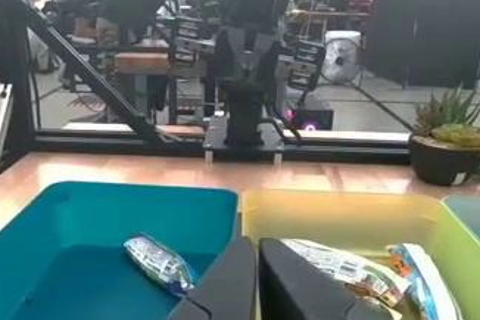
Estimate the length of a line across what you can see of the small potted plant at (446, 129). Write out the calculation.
True size ≈ 13.2 cm
Endpoints: (431, 95), (468, 177)
Size in the image = sqrt((468 - 431)^2 + (177 - 95)^2) = 90 px
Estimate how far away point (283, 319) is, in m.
0.09
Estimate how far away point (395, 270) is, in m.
0.44
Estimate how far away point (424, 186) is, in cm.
67.4
